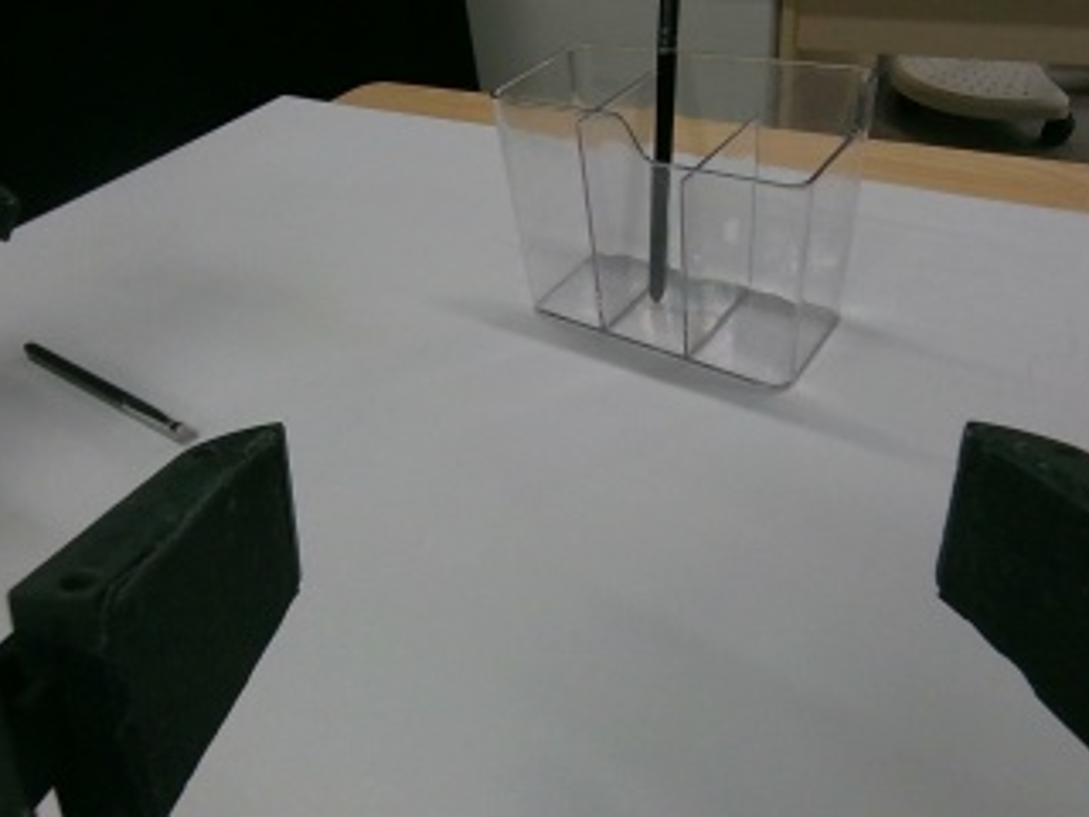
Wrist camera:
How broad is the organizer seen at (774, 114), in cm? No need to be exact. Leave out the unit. 13
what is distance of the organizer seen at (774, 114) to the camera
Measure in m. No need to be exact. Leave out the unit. 0.28
